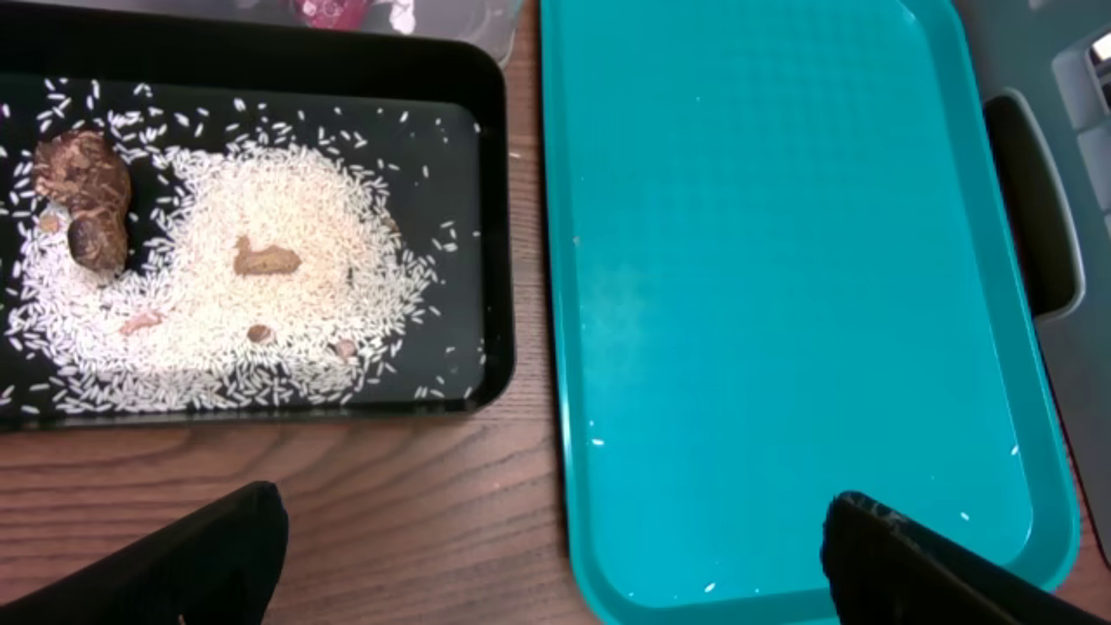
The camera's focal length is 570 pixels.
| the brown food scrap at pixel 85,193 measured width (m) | 0.029 |
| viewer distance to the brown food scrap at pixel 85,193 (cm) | 23.9 |
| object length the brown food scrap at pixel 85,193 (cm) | 6.5 |
